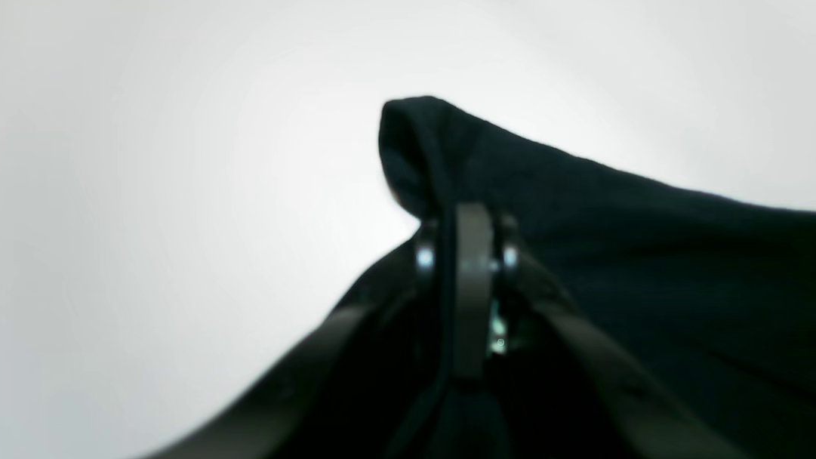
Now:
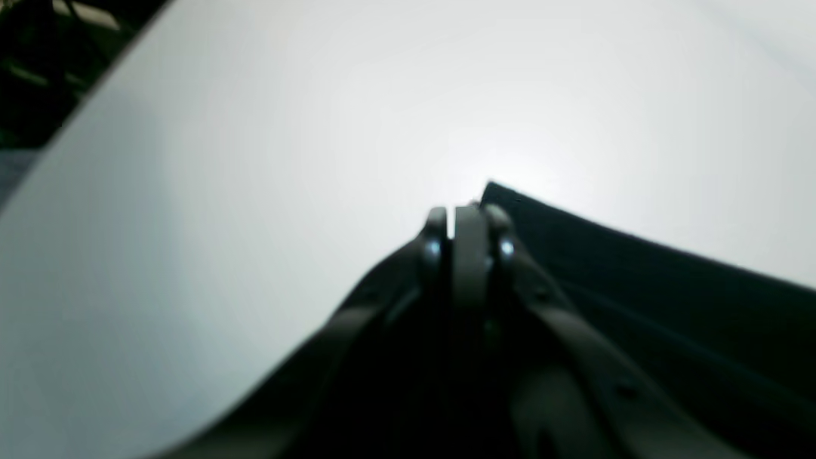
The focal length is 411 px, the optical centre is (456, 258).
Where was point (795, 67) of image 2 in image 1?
out of view
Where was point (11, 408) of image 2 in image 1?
out of view
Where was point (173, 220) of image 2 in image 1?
out of view
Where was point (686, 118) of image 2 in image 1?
out of view
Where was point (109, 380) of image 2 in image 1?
out of view
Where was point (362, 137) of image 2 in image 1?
out of view
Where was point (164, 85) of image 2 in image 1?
out of view
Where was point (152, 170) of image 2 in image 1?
out of view
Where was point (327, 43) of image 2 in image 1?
out of view
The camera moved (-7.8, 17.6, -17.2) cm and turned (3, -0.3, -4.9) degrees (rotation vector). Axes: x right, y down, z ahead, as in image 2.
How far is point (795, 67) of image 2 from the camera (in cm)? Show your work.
In image 1: out of view, so can't triangulate
Estimated depth ≈ 26.3 cm
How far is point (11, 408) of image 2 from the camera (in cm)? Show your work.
In image 1: out of view, so can't triangulate
Estimated depth ≈ 20.0 cm
